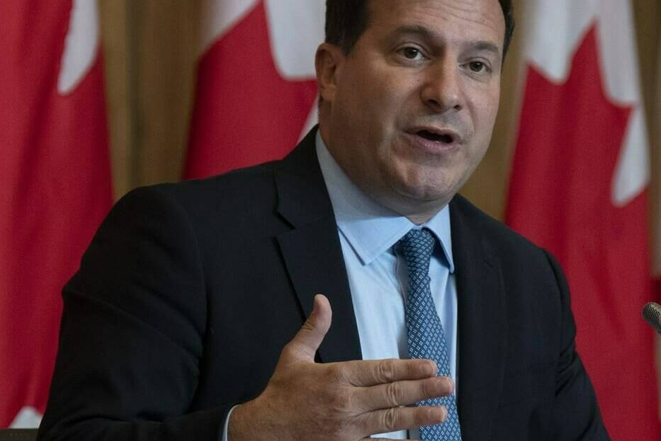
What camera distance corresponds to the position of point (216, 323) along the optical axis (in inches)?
144

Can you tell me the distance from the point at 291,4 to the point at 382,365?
9.45ft

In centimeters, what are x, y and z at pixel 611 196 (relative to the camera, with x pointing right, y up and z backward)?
(78, 7, -622)

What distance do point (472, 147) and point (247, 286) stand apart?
0.64 meters

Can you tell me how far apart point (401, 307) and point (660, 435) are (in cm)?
241

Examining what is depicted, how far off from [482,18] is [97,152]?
4.88ft

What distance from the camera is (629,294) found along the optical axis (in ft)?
20.1

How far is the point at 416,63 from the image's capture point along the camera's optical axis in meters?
4.17

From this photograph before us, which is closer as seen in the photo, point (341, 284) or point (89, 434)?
point (89, 434)

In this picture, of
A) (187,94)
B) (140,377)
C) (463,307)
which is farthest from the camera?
(187,94)

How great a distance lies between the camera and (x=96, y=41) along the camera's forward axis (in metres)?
5.42

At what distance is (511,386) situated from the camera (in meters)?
4.18

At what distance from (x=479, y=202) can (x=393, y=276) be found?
2.36 metres

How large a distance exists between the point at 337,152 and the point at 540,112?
6.25 feet

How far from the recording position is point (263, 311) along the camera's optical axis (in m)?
3.75

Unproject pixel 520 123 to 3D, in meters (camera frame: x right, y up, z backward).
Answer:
(0.52, 0.26, -6.12)

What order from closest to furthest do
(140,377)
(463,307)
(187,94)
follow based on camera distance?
(140,377) < (463,307) < (187,94)

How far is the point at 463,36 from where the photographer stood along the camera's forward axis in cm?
418

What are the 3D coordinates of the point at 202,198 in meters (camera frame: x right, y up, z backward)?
(-0.22, 0.04, -3.91)

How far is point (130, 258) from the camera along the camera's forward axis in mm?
3632

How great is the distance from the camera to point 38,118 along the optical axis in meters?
5.31

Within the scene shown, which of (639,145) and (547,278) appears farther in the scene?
(639,145)

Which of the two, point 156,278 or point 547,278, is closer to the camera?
point 156,278
